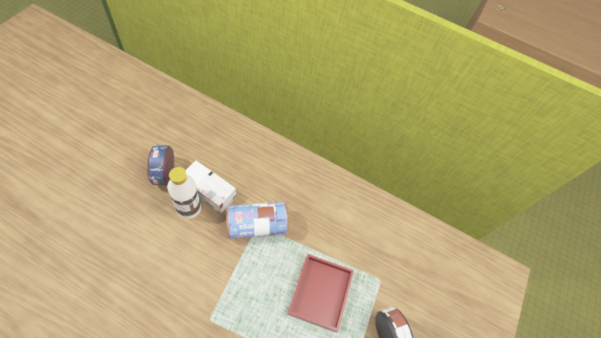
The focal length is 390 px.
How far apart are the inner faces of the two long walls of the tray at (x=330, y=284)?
8.9 cm
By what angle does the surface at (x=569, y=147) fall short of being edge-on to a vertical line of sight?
0 deg
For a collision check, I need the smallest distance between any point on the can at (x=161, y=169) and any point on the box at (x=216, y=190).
2.3 cm
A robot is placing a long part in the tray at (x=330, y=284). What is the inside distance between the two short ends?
11.1 cm
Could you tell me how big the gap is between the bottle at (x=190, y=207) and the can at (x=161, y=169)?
3.3 cm
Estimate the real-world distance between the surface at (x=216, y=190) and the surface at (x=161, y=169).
11.7 cm
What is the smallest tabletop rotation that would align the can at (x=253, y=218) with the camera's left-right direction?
8 deg
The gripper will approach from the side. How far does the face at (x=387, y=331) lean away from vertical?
1 deg
